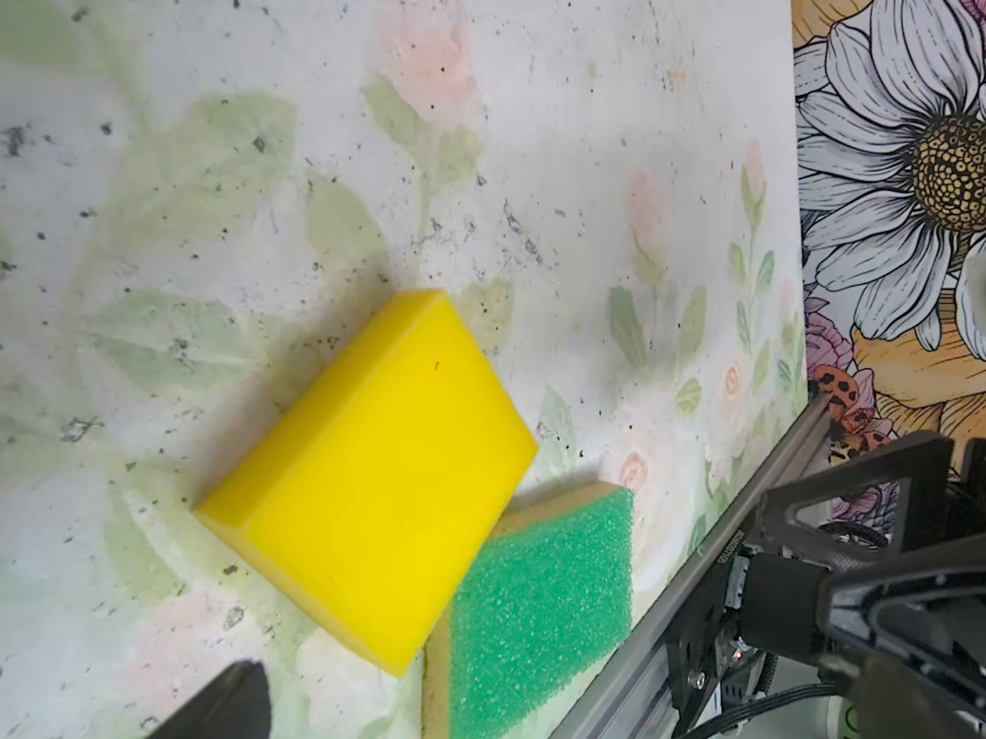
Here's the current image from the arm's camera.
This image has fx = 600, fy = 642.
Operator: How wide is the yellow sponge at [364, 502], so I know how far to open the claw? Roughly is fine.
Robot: That'd be about 8 cm.
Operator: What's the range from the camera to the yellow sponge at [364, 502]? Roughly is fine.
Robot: Its depth is about 16 cm.
